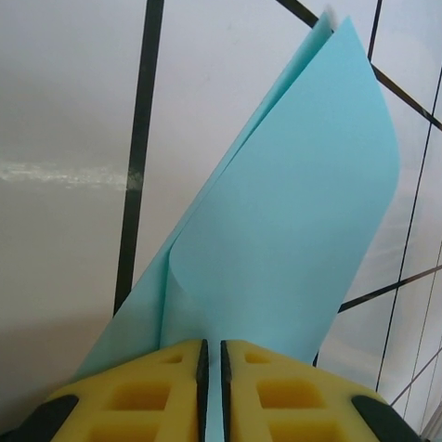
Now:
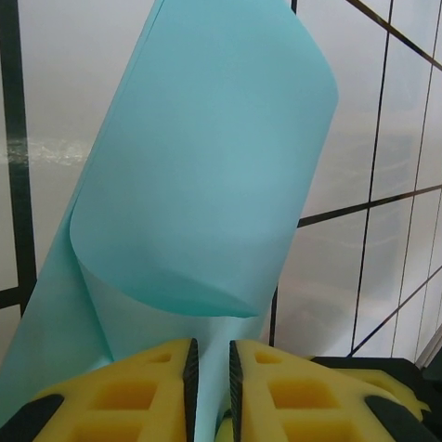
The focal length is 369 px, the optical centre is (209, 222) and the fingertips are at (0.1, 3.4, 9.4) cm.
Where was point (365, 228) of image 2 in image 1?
[393, 305]
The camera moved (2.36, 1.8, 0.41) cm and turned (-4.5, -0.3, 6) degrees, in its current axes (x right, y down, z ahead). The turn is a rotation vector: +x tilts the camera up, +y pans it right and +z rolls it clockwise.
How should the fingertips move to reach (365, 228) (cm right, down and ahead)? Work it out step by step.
Match in image 1: (393, 305)
Lens distortion: small
Corrected for the turn = (393, 305) rotated by (4.5, 0.3, -6) degrees = (399, 256)
Disparity in x = 399 - 365 = 34 px
Pixels from centre = 399 - 209 = 190 px
Depth = (focal length * move right - pixels from centre * move ahead) / disparity = (369 * 2.36 - 190 * 0.41) / 34 = (870.84 - 77.9) / 34 = 792.94 / 34 = 23.3 cm
Right of the camera = (x - centre x) * depth / focal length = (365 - 209) * 23.3 / 369 = 9.9 cm
Down from the camera = (y - centre y) * depth / focal length = (228 - 222) * 23.3 / 369 = 0.4 cm
Offset = (right, down, depth) - fingertips = (9.9, 0.4, 23.3) - (0.1, 3.4, 9.4) = (9.8, -3.0, 13.9) cm
Between the fingers? no
